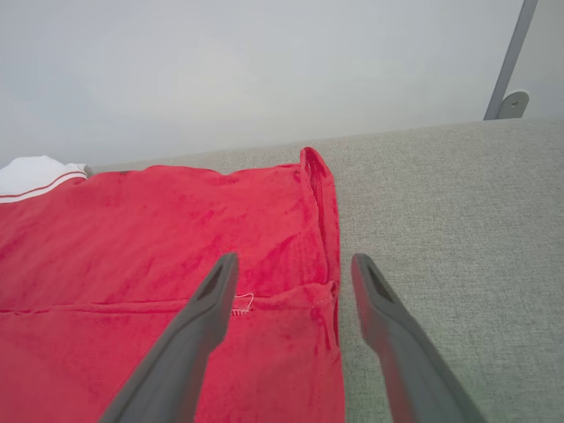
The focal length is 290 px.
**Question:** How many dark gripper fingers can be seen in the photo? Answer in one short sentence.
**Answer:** Two dark gripper fingers can be seen.

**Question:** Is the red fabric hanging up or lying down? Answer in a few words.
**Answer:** Lying down on the surface

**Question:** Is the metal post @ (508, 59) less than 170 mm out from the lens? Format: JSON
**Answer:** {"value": false}

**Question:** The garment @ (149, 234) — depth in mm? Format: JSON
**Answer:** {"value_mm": 250}

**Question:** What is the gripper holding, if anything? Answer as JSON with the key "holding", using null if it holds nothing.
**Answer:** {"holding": null}

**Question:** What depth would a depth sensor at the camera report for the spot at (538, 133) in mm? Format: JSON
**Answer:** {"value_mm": 265}

